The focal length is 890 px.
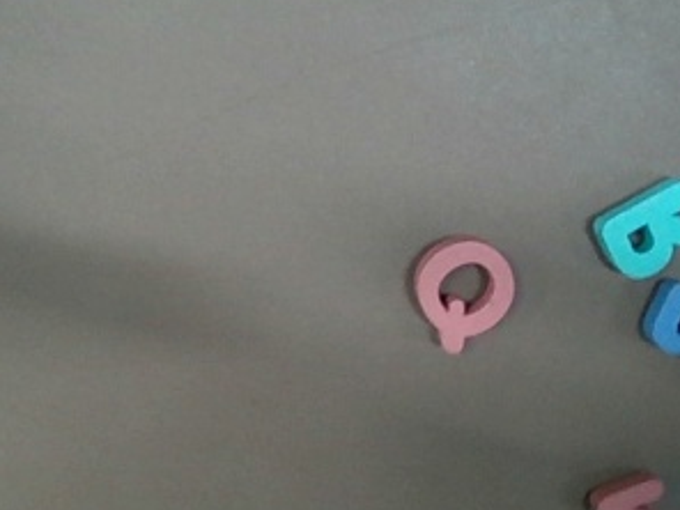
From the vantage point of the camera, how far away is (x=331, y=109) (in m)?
0.28

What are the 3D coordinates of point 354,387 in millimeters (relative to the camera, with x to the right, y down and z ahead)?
(5, 45, 308)

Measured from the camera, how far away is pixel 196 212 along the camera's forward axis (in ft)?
0.94

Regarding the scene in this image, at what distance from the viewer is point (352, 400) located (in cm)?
30.9

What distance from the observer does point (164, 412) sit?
302mm

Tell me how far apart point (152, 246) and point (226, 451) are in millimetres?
77

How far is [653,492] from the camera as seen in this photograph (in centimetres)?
32.5

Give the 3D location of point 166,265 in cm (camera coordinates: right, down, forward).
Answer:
(-5.6, 0.3, 28.9)

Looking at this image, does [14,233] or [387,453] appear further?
[387,453]

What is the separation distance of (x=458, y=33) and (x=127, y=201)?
11.7 cm

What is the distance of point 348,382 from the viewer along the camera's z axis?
1.008 feet

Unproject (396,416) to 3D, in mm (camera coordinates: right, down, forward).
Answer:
(20, 56, 313)

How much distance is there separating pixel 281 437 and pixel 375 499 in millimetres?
42

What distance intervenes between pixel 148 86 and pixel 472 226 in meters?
0.11

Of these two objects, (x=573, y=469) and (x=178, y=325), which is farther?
(x=573, y=469)

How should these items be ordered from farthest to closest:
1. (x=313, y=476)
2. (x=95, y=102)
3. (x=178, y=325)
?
(x=313, y=476) → (x=178, y=325) → (x=95, y=102)

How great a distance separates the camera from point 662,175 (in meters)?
0.30

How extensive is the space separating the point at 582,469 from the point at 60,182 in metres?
0.21

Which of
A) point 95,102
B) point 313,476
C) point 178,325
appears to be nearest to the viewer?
point 95,102

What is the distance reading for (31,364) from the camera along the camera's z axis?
29.3 centimetres

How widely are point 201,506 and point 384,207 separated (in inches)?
4.85

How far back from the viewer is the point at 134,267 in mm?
288

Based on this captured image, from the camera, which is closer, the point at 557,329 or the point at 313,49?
the point at 313,49
